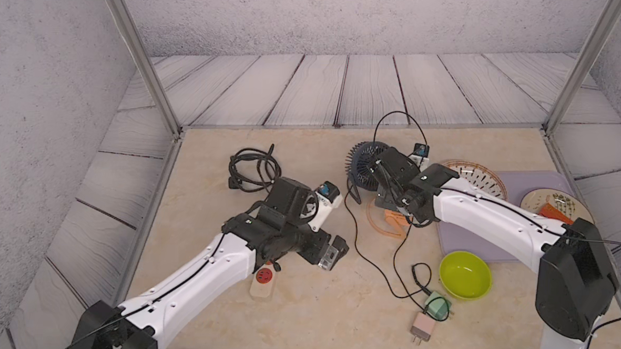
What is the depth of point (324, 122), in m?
1.267
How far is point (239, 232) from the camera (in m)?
0.589
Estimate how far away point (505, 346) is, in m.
0.825
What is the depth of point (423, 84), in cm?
114.9
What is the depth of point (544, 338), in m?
0.581
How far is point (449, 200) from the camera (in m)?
0.593
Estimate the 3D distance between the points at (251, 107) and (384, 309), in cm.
70.6
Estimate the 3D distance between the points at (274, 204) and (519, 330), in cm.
60.3
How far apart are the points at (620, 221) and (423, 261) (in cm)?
50.1
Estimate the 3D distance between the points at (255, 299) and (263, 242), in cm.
36.5
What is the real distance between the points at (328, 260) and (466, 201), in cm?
29.0
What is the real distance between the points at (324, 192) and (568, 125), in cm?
85.9
